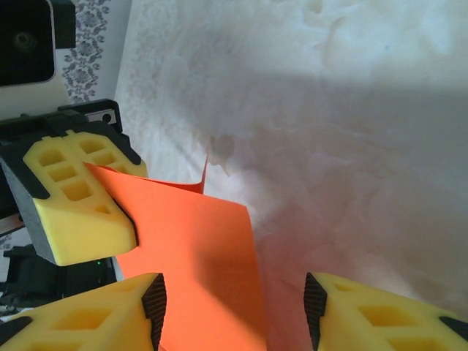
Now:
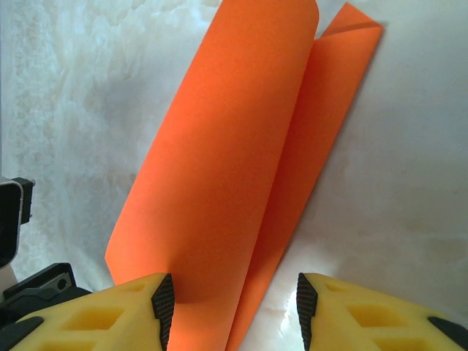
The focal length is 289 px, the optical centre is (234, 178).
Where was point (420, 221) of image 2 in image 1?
[417, 258]
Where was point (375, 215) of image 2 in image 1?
[385, 240]
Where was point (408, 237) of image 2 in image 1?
[404, 266]
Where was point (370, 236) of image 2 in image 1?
[375, 255]
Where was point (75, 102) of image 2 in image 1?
[182, 59]
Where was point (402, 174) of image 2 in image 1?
[418, 216]
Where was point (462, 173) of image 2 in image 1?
[465, 233]
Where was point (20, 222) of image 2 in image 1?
moved
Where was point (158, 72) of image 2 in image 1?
[254, 56]
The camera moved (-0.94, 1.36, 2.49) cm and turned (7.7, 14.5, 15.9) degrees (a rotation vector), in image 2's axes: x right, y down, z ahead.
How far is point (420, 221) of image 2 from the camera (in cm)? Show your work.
Match in image 1: (417, 258)
Lens distortion: small
Without the rotation = (417, 258) rotated by (-7.7, -14.5, -15.9) degrees = (350, 249)
Disparity in x = 350 − 420 = -70 px
Pixels from centre = 350 − 234 = 116 px
Depth = (focal length × move right − pixels from centre × move ahead) ÷ disparity = (289 × (-0.94) − 116 × 2.49) ÷ (-70) = (-271.66 − 288.84) ÷ (-70) = -560.5 ÷ (-70) = 8.0 cm
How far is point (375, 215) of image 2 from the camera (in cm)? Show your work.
Match in image 1: (385, 240)
Lens distortion: small
Without the rotation = (385, 240) rotated by (-7.7, -14.5, -15.9) degrees = (320, 242)
Disparity in x = 320 − 375 = -55 px
Pixels from centre = 320 − 234 = 86 px
Depth = (focal length × move right − pixels from centre × move ahead) ÷ disparity = (289 × (-0.94) − 86 × 2.49) ÷ (-55) = (-271.66 − 214.14) ÷ (-55) = -485.8 ÷ (-55) = 8.8 cm
